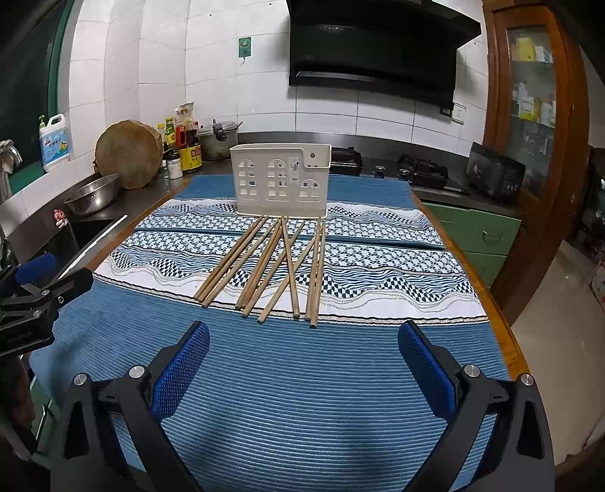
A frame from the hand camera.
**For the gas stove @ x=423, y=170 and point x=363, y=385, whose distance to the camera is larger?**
gas stove @ x=423, y=170

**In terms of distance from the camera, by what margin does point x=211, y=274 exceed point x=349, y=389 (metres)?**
0.125

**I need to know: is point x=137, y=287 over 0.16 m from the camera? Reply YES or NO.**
YES

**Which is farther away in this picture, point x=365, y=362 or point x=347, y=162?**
point x=347, y=162

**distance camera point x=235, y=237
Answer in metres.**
0.412

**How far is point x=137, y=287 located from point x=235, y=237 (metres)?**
0.196

